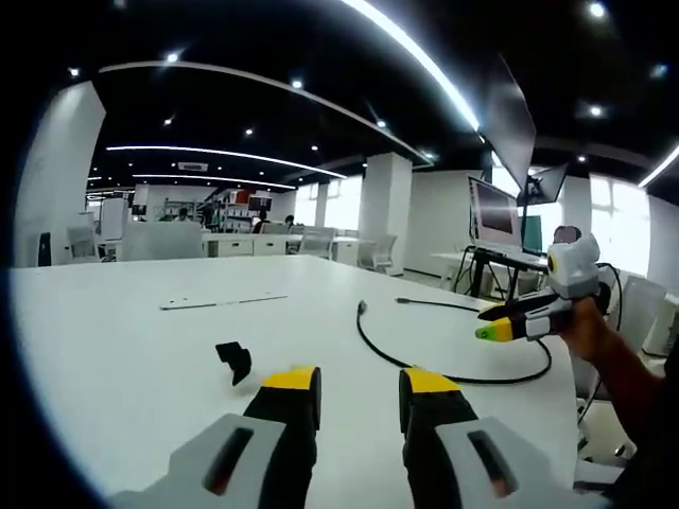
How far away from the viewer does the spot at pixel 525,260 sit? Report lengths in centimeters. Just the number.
53.3
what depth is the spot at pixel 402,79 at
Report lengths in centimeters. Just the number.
202.8
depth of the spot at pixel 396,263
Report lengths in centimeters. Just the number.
475.7
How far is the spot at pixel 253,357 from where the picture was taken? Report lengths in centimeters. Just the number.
24.3
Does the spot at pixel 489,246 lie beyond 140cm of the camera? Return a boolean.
False
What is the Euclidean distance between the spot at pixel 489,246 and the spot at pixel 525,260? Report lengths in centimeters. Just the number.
13.5
